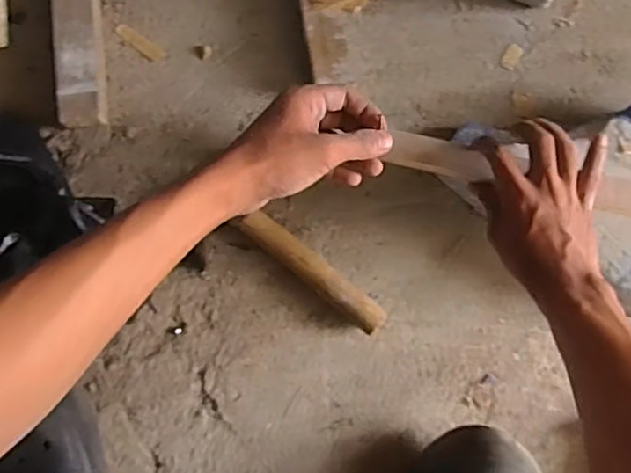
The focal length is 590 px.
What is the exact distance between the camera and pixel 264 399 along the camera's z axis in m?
0.615

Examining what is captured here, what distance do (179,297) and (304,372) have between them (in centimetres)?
14.5

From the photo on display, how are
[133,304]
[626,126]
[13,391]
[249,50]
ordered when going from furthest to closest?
[249,50]
[626,126]
[133,304]
[13,391]

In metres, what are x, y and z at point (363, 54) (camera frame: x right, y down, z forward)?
(0.052, -0.201, 0.622)

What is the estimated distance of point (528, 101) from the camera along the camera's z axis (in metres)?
0.630

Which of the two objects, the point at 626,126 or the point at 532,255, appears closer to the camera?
the point at 532,255

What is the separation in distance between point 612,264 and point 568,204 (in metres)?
0.110

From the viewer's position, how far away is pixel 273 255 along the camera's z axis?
60.0 cm

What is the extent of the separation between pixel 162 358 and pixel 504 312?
346mm

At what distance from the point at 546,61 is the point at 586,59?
0.044 m

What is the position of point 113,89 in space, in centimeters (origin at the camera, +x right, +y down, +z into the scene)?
(-21.7, -16.1, 61.1)

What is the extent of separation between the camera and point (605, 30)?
0.633 metres

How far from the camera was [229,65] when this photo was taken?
0.617 m

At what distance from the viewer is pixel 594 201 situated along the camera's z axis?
0.507 meters

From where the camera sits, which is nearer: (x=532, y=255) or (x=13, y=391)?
(x=13, y=391)

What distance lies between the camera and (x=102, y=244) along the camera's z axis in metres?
0.335

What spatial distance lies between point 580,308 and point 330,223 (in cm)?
26.0

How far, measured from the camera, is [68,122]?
0.573m

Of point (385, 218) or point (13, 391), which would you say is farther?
point (385, 218)

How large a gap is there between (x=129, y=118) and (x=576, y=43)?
1.621 feet

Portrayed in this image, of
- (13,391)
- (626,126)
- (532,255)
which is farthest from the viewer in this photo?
(626,126)

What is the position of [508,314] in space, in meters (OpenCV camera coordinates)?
(0.194, 0.072, 0.628)

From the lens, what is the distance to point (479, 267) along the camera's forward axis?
62.5cm
